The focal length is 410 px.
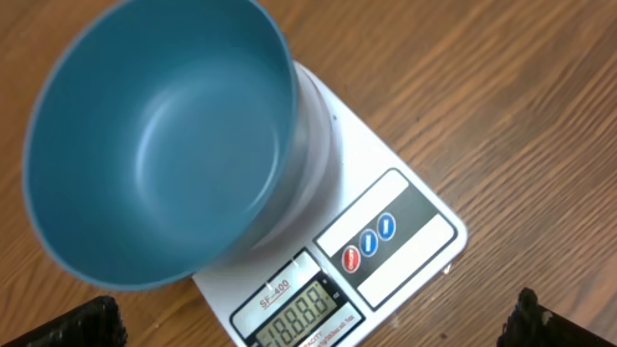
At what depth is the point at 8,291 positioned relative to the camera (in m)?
0.353

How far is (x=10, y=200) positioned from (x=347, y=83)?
331 millimetres

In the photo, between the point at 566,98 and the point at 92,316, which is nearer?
the point at 92,316

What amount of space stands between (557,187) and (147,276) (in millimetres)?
233

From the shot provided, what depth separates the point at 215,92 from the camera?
277 mm

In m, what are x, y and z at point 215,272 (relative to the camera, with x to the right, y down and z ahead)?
(-0.061, 0.065, 0.267)

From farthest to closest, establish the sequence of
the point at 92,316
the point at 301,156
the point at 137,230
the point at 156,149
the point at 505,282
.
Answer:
1. the point at 156,149
2. the point at 137,230
3. the point at 505,282
4. the point at 301,156
5. the point at 92,316

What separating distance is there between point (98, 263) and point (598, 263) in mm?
271

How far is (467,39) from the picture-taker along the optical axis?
0.272 metres

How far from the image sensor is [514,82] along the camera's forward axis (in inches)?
9.99

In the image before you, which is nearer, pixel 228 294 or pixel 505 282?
pixel 505 282

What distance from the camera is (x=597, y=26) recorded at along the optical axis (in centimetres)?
24.5

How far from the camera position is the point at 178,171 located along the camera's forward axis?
27.6 centimetres

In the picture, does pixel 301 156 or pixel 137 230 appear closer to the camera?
pixel 301 156

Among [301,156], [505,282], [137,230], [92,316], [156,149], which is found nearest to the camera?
[92,316]

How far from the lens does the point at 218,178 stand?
267 mm

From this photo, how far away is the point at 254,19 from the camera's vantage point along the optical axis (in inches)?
8.61

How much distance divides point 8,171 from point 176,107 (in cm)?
22.8

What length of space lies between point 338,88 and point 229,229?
12.7cm

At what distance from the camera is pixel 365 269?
23.9 cm

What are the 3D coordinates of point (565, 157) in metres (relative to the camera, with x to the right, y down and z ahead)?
(0.152, -0.010, 0.233)

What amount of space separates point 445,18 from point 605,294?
7.82 inches

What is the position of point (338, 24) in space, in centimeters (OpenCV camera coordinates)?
(2.4, -11.4, 30.9)
